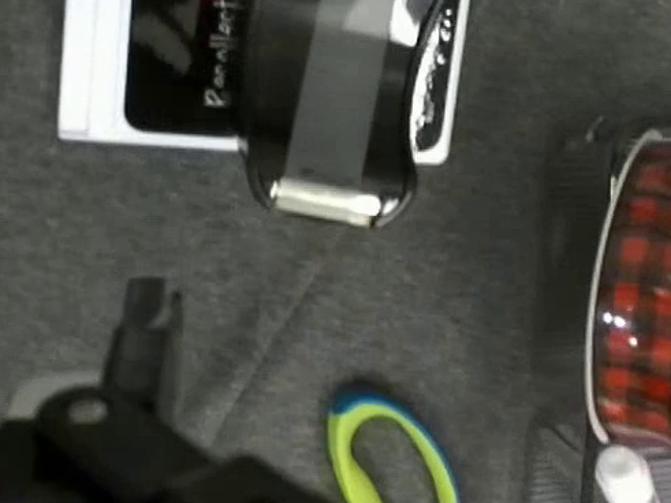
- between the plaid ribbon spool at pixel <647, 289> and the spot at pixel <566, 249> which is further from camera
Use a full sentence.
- Comparing how far the plaid ribbon spool at pixel <647, 289> and the spot at pixel <566, 249> are from the camera, the farther is the spot at pixel <566, 249>.
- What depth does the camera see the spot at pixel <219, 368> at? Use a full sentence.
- Measured from the camera, the spot at pixel <219, 368> is 13.5 inches away.
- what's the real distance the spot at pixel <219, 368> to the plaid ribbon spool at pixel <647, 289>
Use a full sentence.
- The 3D distance between the spot at pixel <219, 368> and the plaid ribbon spool at pixel <647, 289> comes to 5.5 inches.
